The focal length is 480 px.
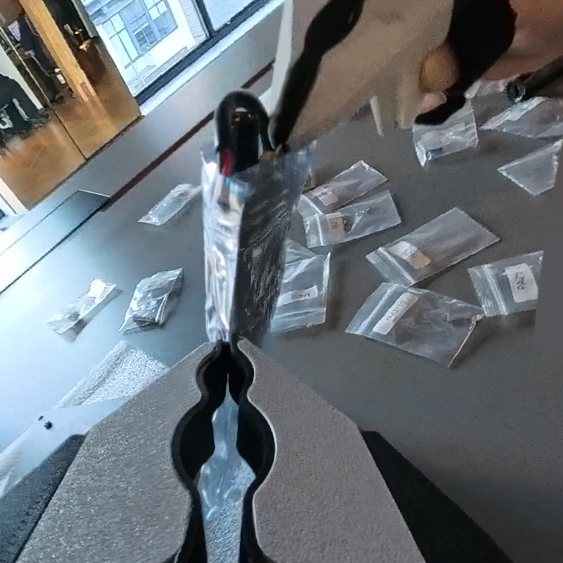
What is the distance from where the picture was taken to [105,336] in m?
0.36

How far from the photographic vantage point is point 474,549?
6.8 cm

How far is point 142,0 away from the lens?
12.613 feet

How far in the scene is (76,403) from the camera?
0.30m

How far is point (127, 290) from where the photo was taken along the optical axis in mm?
403

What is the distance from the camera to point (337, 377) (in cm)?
25.2

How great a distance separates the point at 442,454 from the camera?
200mm

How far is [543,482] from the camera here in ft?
0.59
